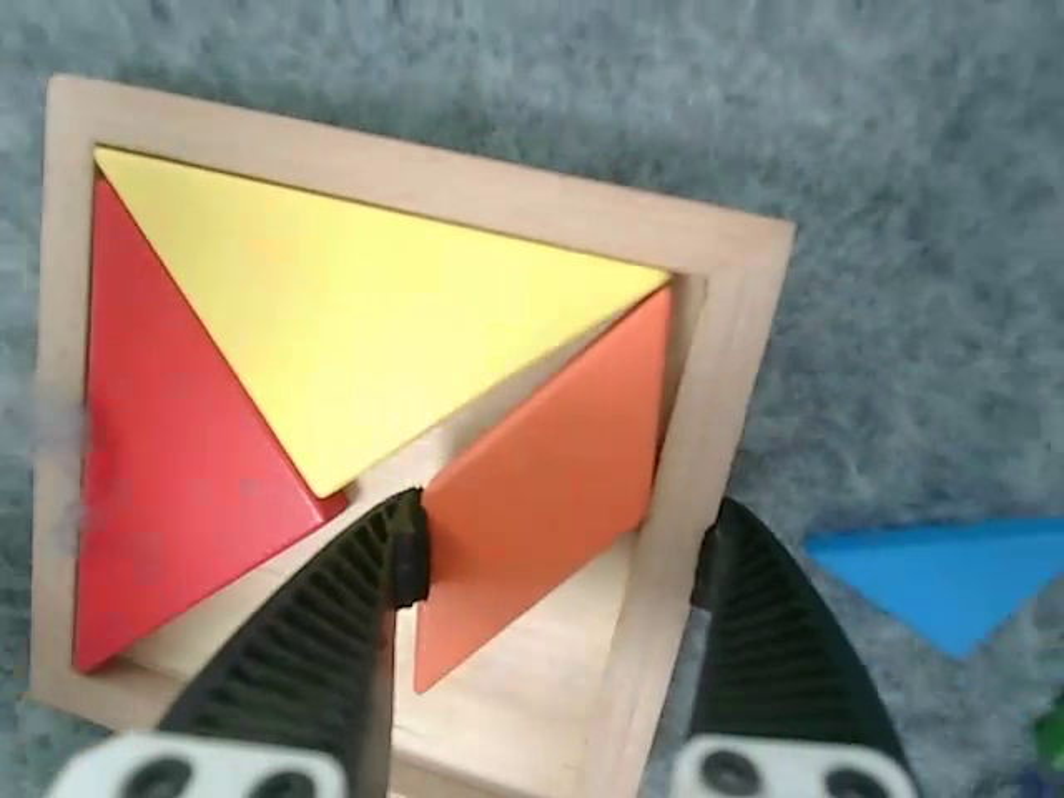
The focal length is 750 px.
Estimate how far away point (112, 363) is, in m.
0.133
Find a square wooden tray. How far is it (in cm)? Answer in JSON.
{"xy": [418, 182], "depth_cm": 11.5}
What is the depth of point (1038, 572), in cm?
13.3
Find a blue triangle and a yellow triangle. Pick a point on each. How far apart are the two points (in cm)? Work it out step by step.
Blue triangle: pixel (948, 574), depth ~ 13.4 cm
Yellow triangle: pixel (364, 316), depth ~ 12.3 cm
Gap across the image ~ 11.1 cm
Depth gap = 13.4 - 12.3 = 1.1 cm
Straight-line distance = sqrt(gap across the image**2 + depth gap**2) = sqrt(11.1**2 + 1.1**2) = 11.2 cm
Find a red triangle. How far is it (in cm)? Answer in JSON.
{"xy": [157, 449], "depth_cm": 13.5}
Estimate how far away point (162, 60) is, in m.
0.132
